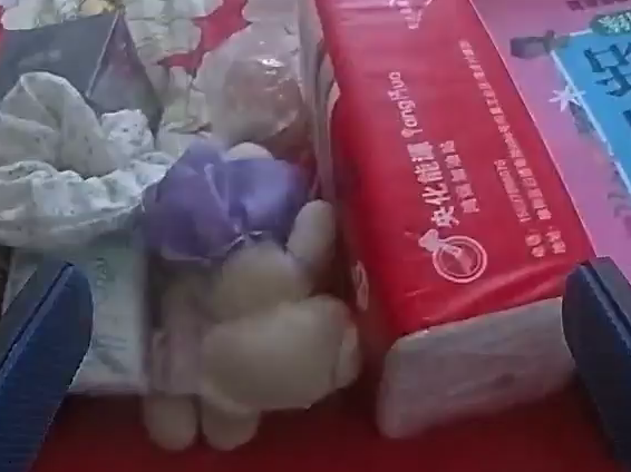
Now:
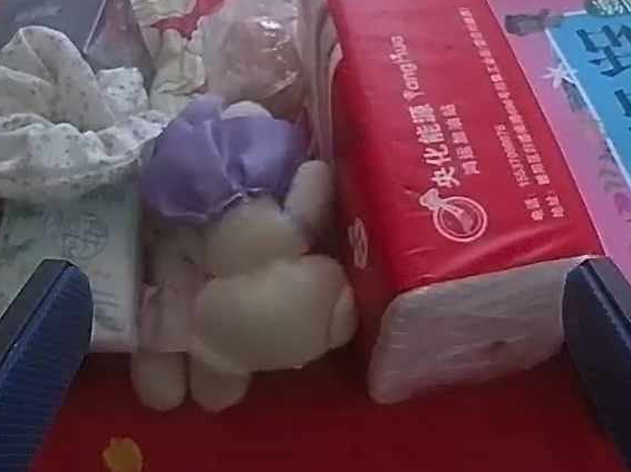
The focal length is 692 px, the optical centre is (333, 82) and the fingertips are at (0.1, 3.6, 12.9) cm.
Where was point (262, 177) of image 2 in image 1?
[263, 219]
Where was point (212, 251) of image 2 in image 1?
[217, 294]
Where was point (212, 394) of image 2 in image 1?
[222, 434]
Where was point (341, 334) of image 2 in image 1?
[347, 374]
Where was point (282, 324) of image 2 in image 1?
[289, 365]
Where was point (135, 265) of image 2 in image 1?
[142, 309]
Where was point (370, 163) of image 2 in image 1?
[370, 204]
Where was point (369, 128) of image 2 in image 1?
[368, 169]
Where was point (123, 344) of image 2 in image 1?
[133, 387]
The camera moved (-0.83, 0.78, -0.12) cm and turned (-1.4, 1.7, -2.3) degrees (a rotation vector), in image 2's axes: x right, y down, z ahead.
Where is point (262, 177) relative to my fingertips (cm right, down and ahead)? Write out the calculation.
In image 1: (263, 219)
Lens distortion: small
Without the rotation = (263, 219) rotated by (1.4, -1.7, 2.3) degrees = (237, 199)
Shift in x = 237 - 262 = -25 px
Pixels from centre = 237 - 333 = -96 px
Depth = (focal length · move right - pixels from centre · move ahead) / shift = (692 · (-0.83) - (-96) · (-0.12)) / (-25) = (-574.36 - 11.52) / (-25) = -585.88 / (-25) = 23.4 cm
Right of the camera = (x - centre x) · depth / focal length = (262 - 333) · 23.4 / 692 = -2.4 cm
Down from the camera = (y - centre y) · depth / focal length = (177 - 82) · 23.4 / 692 = 3.2 cm
From the fingertips = (right, down, depth) - fingertips = (-2.4, 3.2, 23.4) - (0.1, 3.6, 12.9) = (-2.5, -0.4, 10.5) cm
Is that point where the fingertips would close? no
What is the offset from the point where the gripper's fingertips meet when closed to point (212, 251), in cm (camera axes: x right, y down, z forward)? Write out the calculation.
In image 1: (217, 294)
Lens distortion: too large to triangulate
Depth ≈ 23.4 cm
Right of the camera ≈ -4.2 cm
Down from the camera ≈ 5.9 cm
From the fingertips = (right, down, depth) - fingertips = (-4.2, 5.9, 23.4) - (0.1, 3.6, 12.9) = (-4.3, 2.3, 10.5) cm
Is that point where the fingertips would close? no
